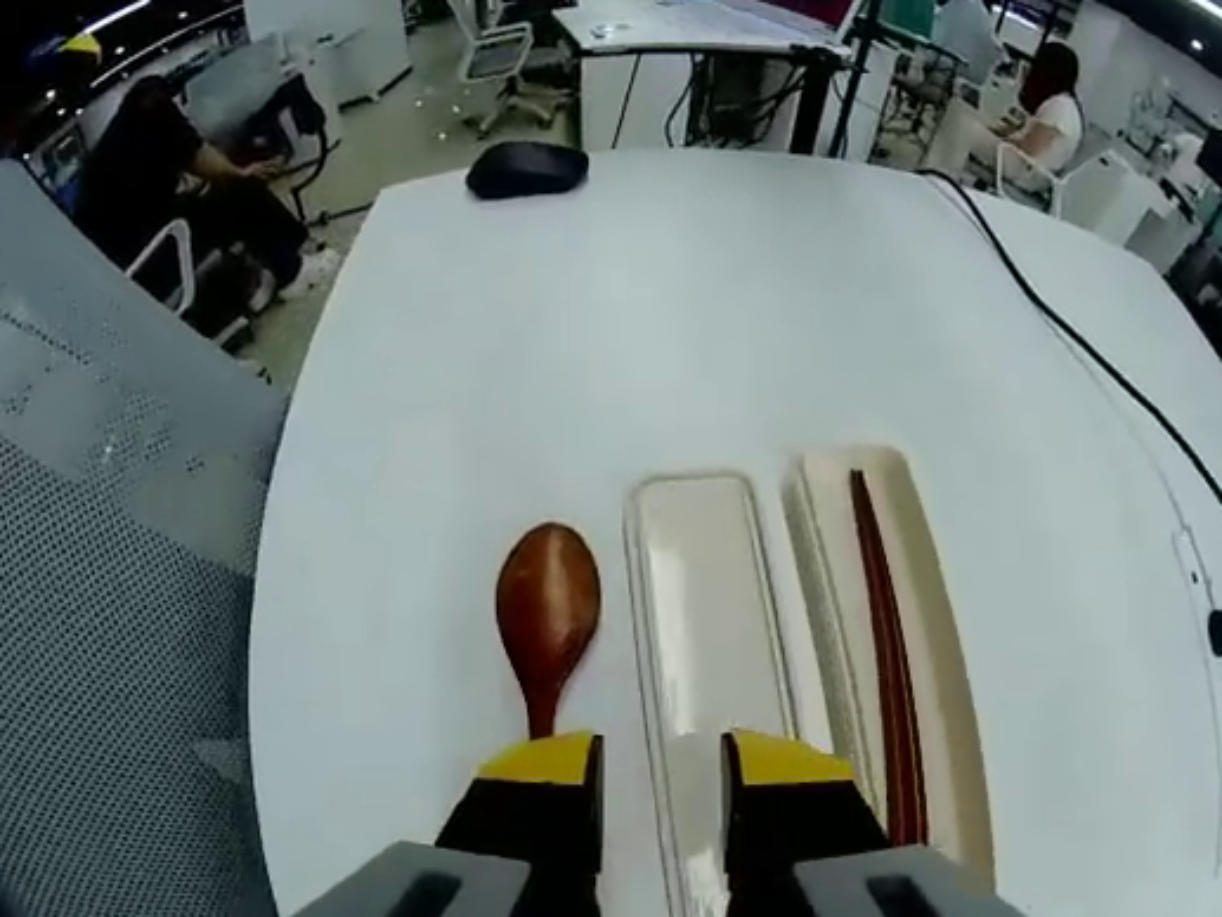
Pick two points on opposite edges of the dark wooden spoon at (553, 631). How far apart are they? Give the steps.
Physical size: about 3.5 cm
Endpoints: (499, 631), (594, 631)
Size in pixels = 594 - 499 = 95 px
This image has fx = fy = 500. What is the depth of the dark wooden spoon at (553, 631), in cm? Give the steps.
Distance = focal length * physical size / size in pixels = 500 * 3.5 / 95 = 18.4 cm
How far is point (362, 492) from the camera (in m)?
0.207
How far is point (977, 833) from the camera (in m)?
0.132
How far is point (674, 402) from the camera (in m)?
0.234
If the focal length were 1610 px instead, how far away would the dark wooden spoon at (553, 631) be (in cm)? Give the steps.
Distance = focal length * physical size / size in pixels = 1610 * 3.5 / 95 = 59.3 cm
